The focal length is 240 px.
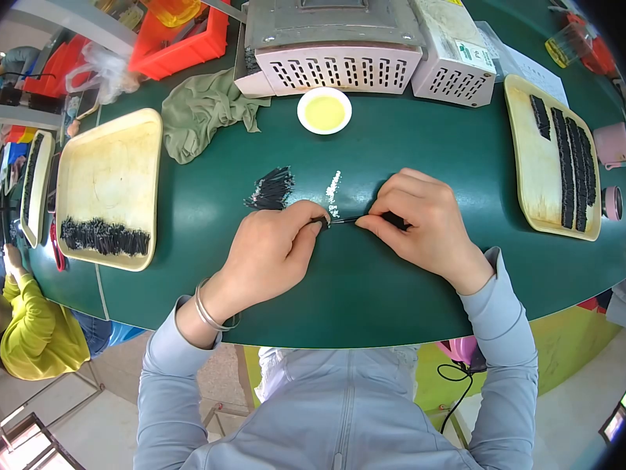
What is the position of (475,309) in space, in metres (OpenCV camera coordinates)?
(0.176, 0.076, 0.207)

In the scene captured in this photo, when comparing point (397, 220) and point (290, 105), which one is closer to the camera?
point (397, 220)

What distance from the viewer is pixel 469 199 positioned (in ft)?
0.793

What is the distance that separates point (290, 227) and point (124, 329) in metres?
0.985

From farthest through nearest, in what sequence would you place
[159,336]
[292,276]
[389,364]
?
[389,364]
[159,336]
[292,276]

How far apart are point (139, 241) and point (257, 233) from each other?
204 mm

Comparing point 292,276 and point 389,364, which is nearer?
point 292,276

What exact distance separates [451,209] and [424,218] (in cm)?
3.1

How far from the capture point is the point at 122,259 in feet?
0.864

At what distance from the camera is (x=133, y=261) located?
0.263 metres

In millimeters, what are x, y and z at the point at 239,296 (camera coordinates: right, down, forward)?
(-63, 53, 197)

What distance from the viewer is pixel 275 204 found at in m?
0.254

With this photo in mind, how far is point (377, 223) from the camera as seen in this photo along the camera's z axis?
22.6cm

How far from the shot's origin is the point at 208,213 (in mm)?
265

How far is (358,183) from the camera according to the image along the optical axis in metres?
0.252

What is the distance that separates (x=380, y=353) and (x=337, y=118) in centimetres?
36.8

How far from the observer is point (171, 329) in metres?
0.219

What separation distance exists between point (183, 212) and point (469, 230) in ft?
1.159

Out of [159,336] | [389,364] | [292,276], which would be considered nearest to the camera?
[292,276]

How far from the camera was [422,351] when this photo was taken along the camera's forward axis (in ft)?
3.158

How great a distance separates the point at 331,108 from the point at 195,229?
0.210 metres

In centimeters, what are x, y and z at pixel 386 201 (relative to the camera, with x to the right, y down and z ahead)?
(6.4, -2.9, 20.4)

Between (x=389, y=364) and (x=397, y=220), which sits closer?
(x=397, y=220)
